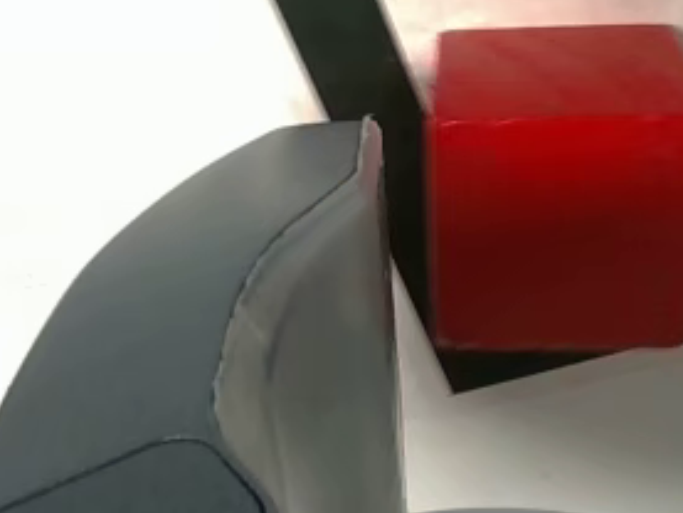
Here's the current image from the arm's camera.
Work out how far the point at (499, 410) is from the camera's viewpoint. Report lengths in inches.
8.4
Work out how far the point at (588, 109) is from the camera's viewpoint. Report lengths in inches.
5.1
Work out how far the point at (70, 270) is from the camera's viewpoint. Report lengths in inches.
8.1
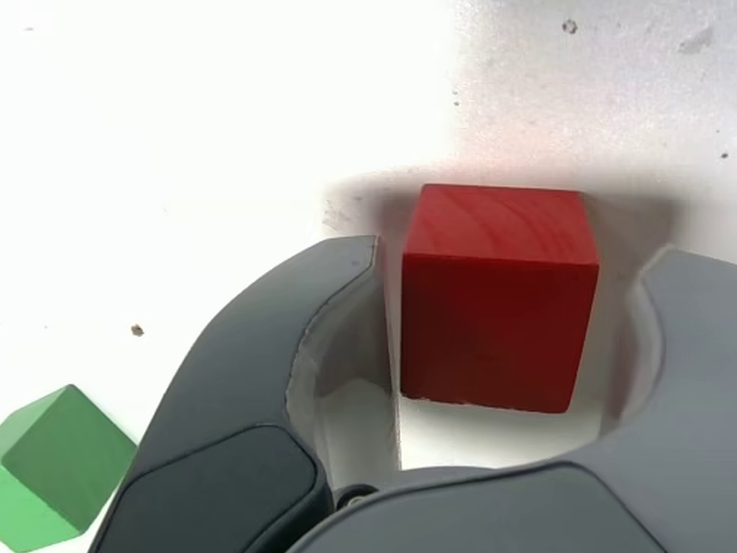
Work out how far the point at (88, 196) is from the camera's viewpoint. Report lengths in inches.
6.9
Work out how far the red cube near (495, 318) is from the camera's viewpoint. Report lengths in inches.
4.8
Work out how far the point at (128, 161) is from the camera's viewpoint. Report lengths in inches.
6.5
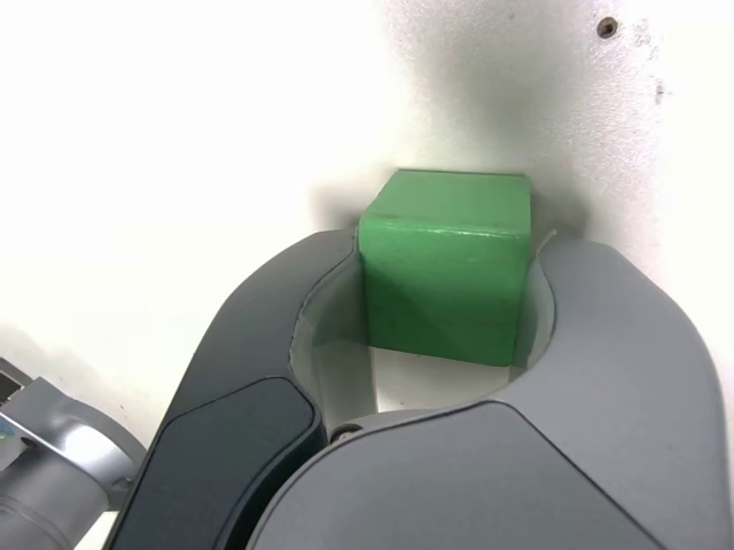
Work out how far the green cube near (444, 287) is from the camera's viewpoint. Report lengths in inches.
4.2
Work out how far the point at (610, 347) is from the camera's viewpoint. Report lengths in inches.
2.7
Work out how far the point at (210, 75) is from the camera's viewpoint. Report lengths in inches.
5.8
